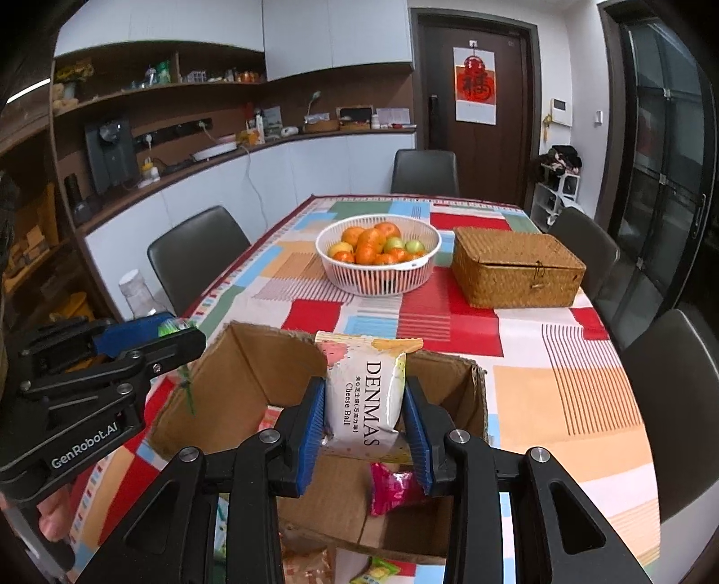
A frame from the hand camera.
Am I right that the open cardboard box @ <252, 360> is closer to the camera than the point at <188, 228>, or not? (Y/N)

Y

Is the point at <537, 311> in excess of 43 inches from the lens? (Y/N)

N

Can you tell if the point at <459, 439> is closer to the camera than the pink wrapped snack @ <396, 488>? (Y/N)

Y

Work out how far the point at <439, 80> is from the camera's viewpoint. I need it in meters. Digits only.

1.556

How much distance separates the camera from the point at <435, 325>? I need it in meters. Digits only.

0.447

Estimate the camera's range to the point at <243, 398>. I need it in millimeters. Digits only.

277

